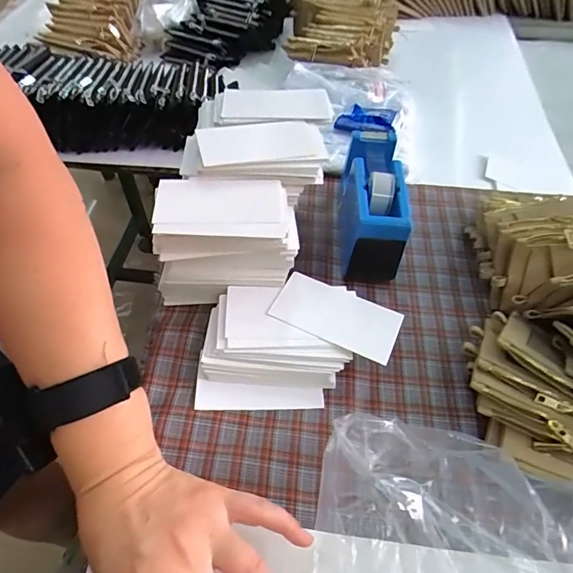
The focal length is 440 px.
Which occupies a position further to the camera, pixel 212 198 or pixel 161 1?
pixel 161 1

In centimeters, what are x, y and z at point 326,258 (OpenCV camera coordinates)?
(3.9, -2.8, 43.3)

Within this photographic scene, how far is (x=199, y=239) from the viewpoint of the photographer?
0.330m

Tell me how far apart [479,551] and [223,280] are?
260 millimetres

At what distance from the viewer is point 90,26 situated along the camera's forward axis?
0.639 m

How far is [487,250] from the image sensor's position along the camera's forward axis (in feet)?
1.361

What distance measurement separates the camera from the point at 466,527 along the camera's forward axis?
0.283m

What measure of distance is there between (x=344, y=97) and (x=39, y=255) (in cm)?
43.2

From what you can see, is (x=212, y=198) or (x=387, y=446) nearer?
(x=387, y=446)

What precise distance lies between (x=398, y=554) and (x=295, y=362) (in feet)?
0.463

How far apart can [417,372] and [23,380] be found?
28.1 cm

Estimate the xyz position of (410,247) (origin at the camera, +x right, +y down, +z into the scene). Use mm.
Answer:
(127, -40, 450)

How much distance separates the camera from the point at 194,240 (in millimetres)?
331

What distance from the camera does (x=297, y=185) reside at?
37.5 cm

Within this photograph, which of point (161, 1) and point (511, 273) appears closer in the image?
point (511, 273)

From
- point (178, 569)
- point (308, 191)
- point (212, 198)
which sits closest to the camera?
point (178, 569)

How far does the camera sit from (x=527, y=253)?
0.370 m

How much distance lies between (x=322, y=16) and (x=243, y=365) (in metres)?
0.566

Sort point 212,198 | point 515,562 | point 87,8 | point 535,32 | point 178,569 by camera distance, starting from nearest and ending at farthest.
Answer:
point 178,569, point 515,562, point 212,198, point 87,8, point 535,32

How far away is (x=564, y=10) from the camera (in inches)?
33.90

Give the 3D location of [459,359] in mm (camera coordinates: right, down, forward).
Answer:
(146, 62, 371)

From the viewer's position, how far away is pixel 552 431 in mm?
305

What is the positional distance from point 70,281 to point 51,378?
5.6cm
